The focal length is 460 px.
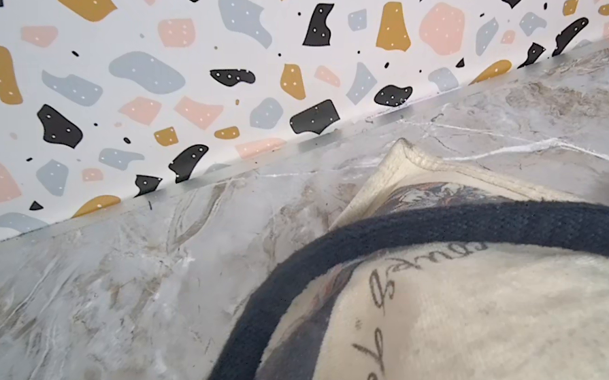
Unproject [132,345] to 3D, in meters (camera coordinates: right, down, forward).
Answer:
(-0.142, 0.126, 0.412)

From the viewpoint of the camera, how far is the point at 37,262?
50.3 cm

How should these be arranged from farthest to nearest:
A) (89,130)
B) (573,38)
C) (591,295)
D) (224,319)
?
1. (573,38)
2. (89,130)
3. (224,319)
4. (591,295)

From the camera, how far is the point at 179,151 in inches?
21.72

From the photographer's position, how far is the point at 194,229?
48.6 centimetres

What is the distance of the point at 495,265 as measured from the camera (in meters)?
0.125

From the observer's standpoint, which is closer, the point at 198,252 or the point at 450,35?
the point at 198,252

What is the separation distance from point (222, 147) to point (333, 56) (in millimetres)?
156

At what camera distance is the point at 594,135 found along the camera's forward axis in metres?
0.455

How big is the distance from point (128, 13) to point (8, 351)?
290 mm

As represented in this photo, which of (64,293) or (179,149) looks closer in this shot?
(64,293)

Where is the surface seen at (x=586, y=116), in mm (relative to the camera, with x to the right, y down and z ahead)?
(314, -79, 476)

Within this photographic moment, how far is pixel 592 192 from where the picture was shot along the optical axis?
15.99 inches

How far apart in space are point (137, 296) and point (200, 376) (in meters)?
0.107

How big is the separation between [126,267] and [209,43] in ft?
0.703

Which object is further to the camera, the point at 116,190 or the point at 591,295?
the point at 116,190

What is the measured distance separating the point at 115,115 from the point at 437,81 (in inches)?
13.94

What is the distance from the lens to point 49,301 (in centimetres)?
46.6

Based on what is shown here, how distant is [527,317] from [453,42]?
49.7cm

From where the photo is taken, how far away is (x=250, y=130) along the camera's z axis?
1.827 feet

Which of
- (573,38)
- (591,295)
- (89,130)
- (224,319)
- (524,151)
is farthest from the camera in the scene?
(573,38)

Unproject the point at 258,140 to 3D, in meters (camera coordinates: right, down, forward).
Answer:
(-0.047, -0.049, 0.568)

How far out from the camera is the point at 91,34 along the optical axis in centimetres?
46.7
